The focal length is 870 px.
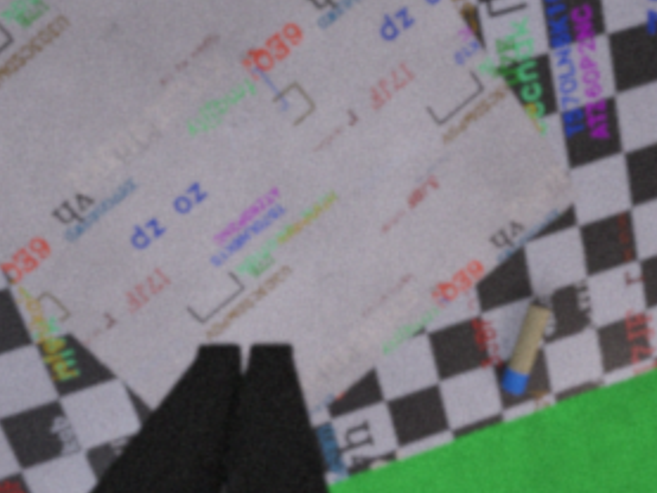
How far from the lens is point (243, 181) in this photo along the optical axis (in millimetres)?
366

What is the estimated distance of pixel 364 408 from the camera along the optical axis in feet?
1.34

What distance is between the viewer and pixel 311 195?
37.4 centimetres

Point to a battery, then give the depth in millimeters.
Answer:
(525, 347), 406 millimeters

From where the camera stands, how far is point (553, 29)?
1.226 ft

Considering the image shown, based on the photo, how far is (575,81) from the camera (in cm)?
38.2

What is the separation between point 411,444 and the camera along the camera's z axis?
421 millimetres
